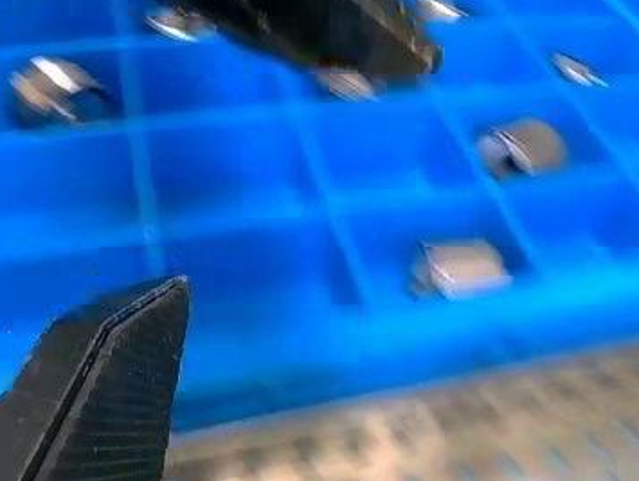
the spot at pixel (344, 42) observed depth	96 mm.
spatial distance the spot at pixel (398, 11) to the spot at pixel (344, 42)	8 mm.
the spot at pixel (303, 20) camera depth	95 mm.
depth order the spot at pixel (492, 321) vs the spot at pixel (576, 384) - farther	The spot at pixel (576, 384).
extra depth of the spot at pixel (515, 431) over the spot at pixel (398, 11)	123 mm.
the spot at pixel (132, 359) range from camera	82 mm.
